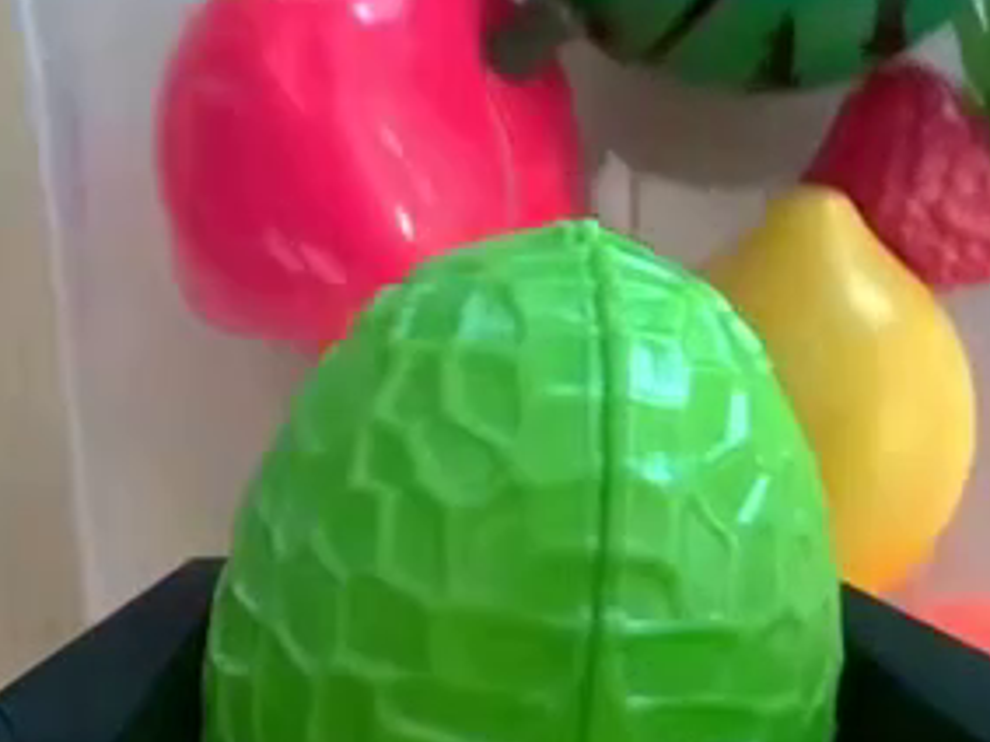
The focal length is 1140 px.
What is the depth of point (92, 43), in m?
0.216
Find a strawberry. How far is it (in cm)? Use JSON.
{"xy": [960, 159], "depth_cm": 15.4}
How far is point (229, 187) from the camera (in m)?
0.148
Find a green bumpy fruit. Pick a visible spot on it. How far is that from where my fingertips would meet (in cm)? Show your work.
Where the fingertips would meet: at (496, 606), depth ~ 10.9 cm
Green bumpy fruit: at (522, 631), depth ~ 6.9 cm
Forward = object depth - fingertip depth = 6.9 - 10.9 = -4.0 cm
Right of the fingertips ~ -0.2 cm
Down from the fingertips ~ -0.5 cm
Distance = sqrt(forward**2 + right**2 + down**2) = sqrt((-4.0)**2 + (-0.2)**2 + (-0.5)**2) = 4.0 cm
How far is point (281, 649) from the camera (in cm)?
7.6
